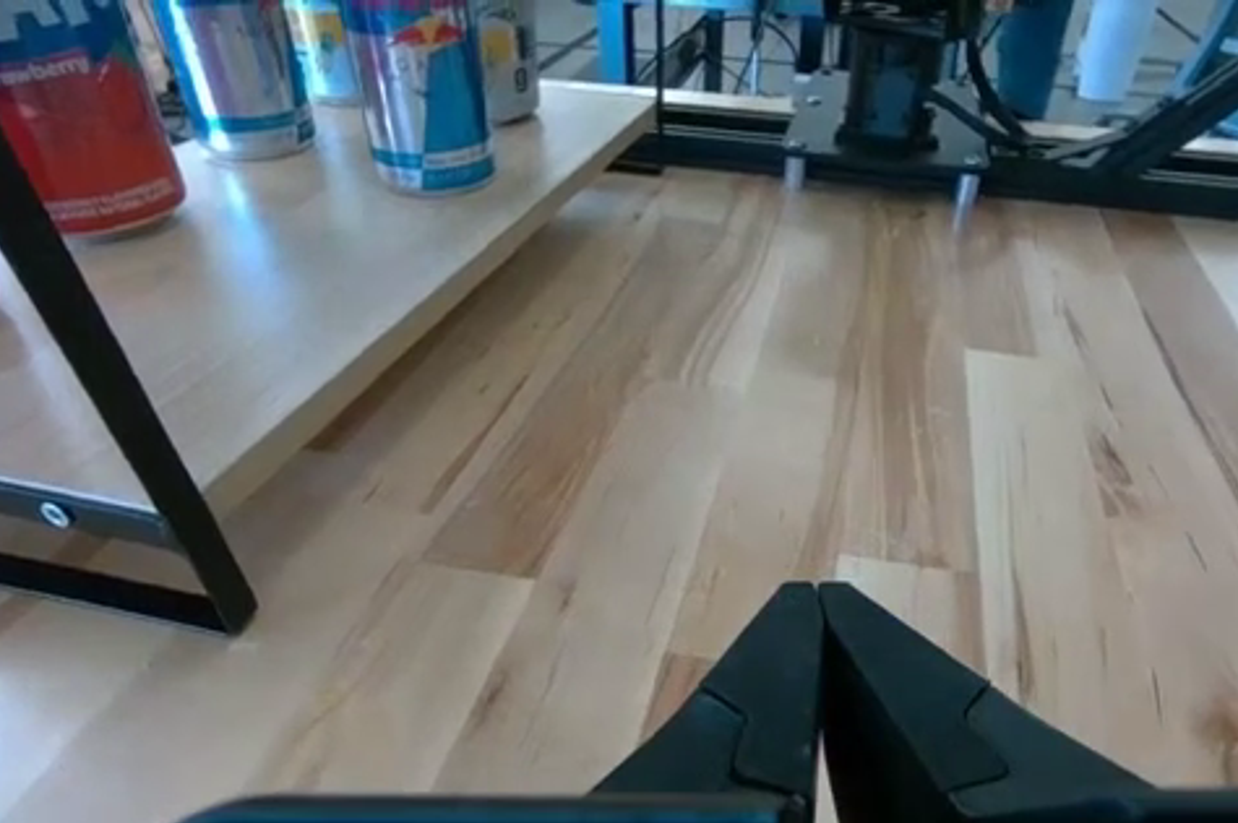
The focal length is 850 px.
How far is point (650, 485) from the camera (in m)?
0.293
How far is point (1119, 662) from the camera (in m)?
0.238
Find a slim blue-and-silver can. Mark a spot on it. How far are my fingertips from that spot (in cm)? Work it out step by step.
Where the fingertips would meet: pixel (821, 624), depth ~ 11.0 cm
Slim blue-and-silver can: pixel (235, 95), depth ~ 38.2 cm
Forward = object depth - fingertip depth = 38.2 - 11.0 = 27.2 cm
Right of the fingertips ~ -24.2 cm
Down from the fingertips ~ -19.4 cm
Straight-line distance = sqrt(forward**2 + right**2 + down**2) = sqrt(27.2**2 + (-24.2)**2 + (-19.4)**2) = 41.3 cm
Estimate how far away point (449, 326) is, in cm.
37.4
